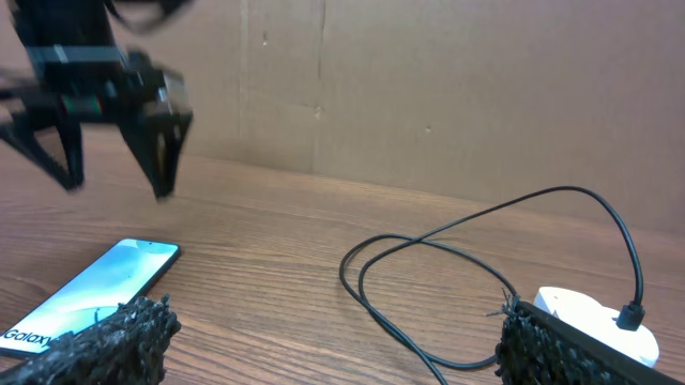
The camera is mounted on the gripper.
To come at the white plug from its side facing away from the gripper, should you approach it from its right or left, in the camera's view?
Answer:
Right
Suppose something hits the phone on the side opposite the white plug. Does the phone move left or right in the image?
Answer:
Right
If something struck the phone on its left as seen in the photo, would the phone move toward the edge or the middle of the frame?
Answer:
The middle
